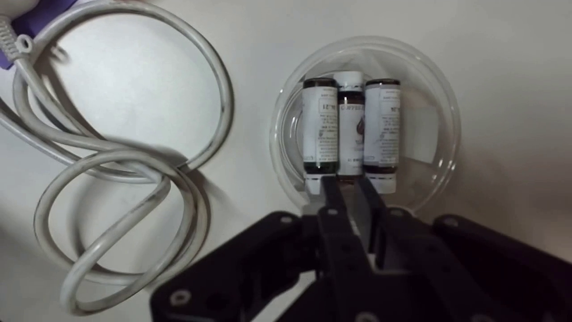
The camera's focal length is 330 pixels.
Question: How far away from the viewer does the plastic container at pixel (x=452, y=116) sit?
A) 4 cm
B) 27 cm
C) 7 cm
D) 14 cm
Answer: B) 27 cm

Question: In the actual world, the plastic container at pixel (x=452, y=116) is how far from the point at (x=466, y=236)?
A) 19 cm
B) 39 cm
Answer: A) 19 cm

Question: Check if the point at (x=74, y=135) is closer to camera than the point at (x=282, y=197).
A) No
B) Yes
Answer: B) Yes

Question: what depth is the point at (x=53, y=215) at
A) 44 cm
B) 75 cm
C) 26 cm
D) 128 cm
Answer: C) 26 cm

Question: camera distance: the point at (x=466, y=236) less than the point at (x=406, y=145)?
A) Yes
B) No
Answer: A) Yes

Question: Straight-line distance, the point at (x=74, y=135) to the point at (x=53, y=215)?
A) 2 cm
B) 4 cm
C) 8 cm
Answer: C) 8 cm

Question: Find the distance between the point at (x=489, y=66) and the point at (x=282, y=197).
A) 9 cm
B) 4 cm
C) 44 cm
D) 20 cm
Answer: D) 20 cm

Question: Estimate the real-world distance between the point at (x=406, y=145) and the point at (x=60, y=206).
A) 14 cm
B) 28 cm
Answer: B) 28 cm

